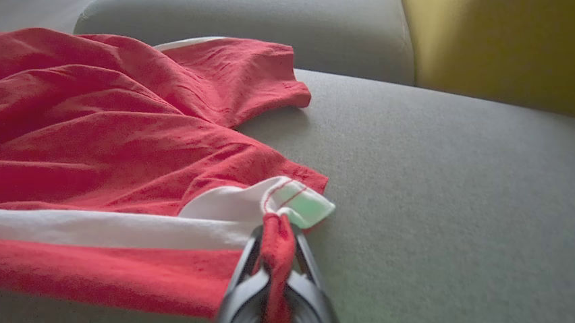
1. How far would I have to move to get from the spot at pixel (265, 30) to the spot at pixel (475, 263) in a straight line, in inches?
18.1 in.
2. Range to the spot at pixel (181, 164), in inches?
7.4 in.
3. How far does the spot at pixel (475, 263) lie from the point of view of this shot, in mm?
192 mm.
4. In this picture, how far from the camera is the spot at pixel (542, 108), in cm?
45.4 cm.
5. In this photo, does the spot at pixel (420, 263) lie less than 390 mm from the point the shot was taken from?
Yes.
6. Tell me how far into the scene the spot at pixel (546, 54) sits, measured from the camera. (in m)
0.422 m.
